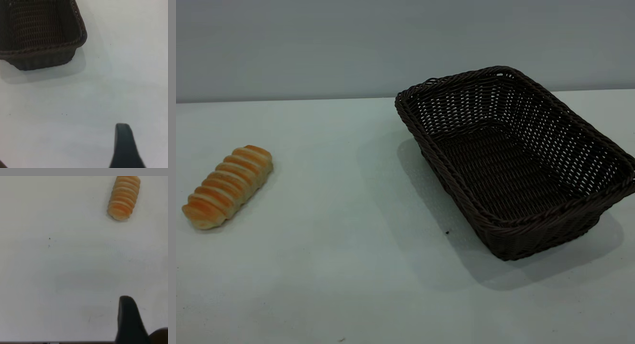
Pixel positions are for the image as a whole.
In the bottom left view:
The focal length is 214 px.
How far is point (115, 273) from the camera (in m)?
0.467
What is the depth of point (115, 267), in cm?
47.3
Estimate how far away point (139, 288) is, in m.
0.451
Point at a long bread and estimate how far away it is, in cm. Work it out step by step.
Location: (124, 198)
Edge pixels: (111, 194), (136, 201)
Span in pixels = √((136 − 111)² + (201 − 194)²) = 26 px
Real span ≈ 6.3 cm
Depth = focal length × real span / span in pixels = 214 × 6.3 / 26 = 51.9 cm
